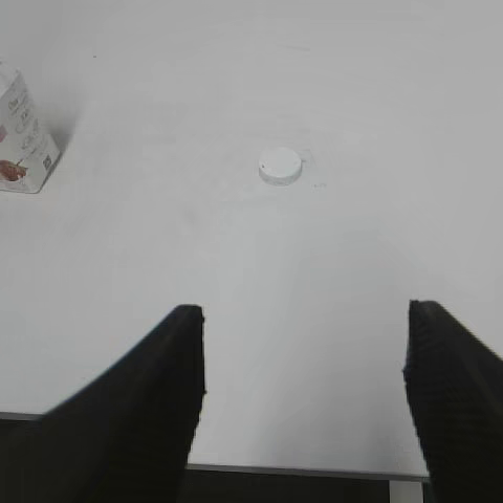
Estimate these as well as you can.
<question>I need the width of the cap. Give it in cm. Return JSON.</question>
<answer>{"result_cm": 3.9}</answer>
<question>What's the distance to the bottle from the camera position (cm)? Return JSON.</question>
<answer>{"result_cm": 39.5}</answer>
<question>Estimate the camera's range to the cap. Give it in cm. Return JSON.</question>
<answer>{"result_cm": 45.7}</answer>
<question>Report the point-to-point distance between the cap @ [281, 167] and the bottle @ [8, 130]. Give it in cm. Return JSON.</question>
<answer>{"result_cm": 21.4}</answer>
